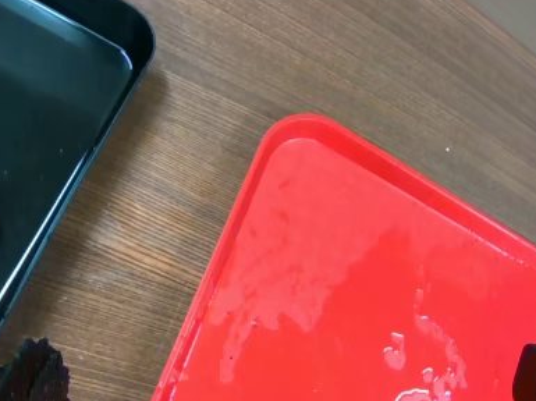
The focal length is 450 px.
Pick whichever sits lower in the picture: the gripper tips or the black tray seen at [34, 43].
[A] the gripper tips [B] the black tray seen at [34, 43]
A
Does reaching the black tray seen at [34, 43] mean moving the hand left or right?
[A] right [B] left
B
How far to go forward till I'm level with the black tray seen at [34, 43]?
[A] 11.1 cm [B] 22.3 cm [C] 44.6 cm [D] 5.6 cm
B
